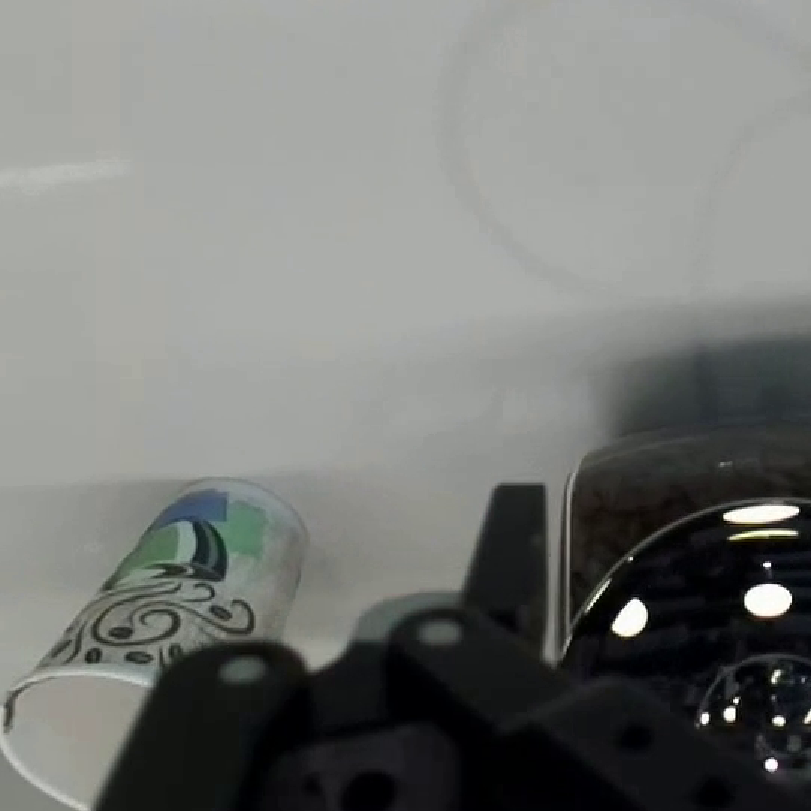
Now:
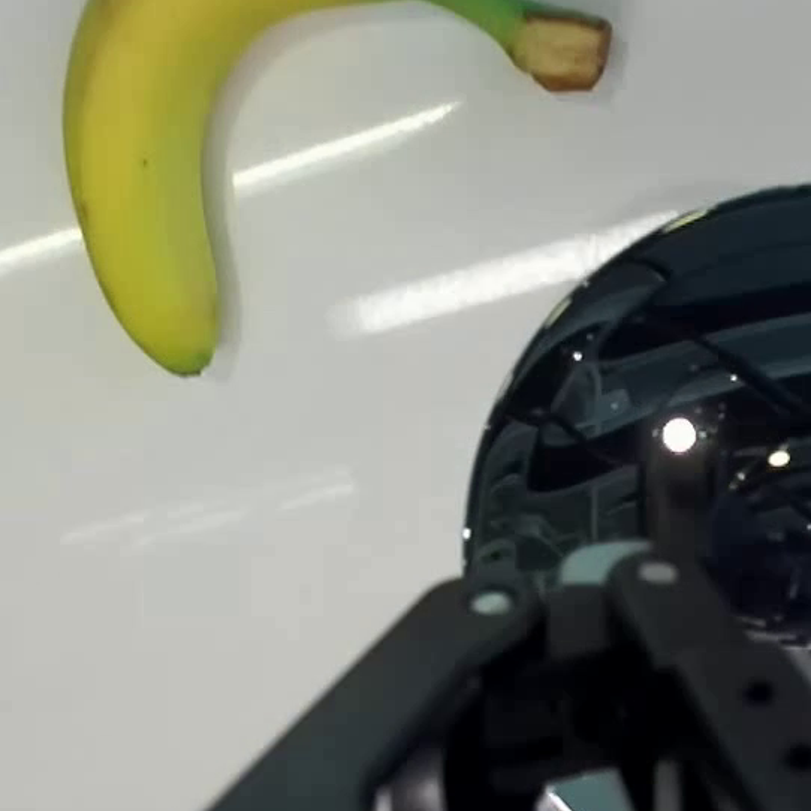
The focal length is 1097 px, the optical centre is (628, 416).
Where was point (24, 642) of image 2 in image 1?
out of view
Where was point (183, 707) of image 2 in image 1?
out of view
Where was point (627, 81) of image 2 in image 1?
out of view
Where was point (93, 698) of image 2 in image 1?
out of view
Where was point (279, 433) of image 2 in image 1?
out of view
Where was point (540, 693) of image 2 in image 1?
on the gripper
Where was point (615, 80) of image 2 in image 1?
out of view
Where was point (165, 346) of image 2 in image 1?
out of view
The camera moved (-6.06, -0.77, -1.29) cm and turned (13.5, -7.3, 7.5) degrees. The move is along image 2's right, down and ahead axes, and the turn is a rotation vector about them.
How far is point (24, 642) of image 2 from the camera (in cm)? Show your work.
In image 1: out of view, so can't triangulate
Estimated depth ≈ 46.3 cm
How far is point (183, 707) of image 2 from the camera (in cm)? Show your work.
In image 1: out of view, so can't triangulate
Estimated depth ≈ 46.8 cm
